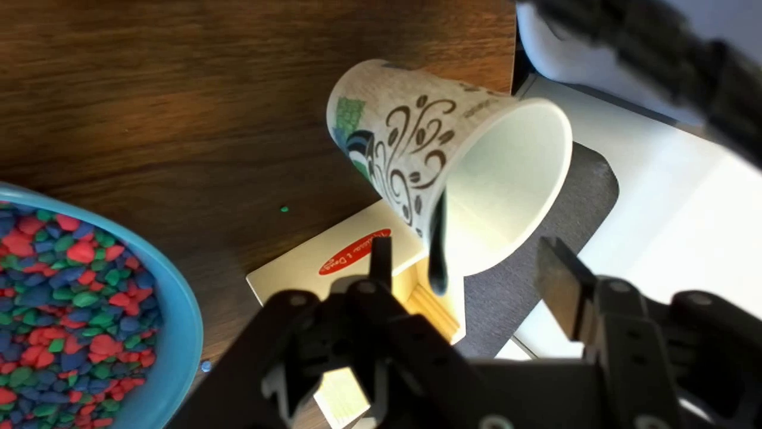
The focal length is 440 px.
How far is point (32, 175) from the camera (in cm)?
18.7
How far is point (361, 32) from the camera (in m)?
0.240
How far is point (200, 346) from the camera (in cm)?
20.3
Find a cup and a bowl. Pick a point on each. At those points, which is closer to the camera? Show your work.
Cup: pixel (432, 133), depth: about 18.1 cm
Bowl: pixel (152, 401), depth: about 21.6 cm
Compare the depths: 18.1 < 21.6
Closer: cup
